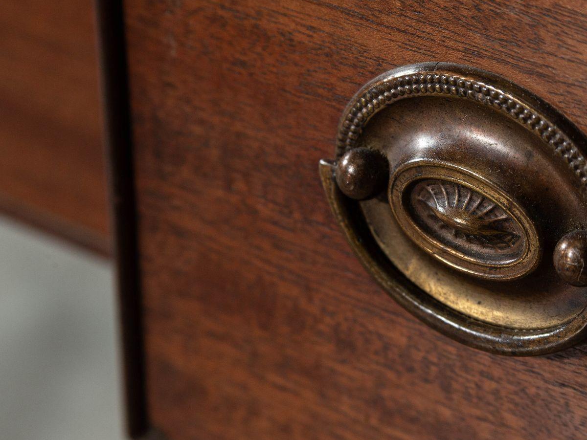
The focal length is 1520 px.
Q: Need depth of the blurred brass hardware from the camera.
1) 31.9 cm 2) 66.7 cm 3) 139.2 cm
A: 1)
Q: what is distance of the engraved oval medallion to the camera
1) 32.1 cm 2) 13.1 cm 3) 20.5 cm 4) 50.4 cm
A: 1)
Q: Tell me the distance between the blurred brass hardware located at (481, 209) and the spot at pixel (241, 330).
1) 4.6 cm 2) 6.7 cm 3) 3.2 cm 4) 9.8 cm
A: 4)
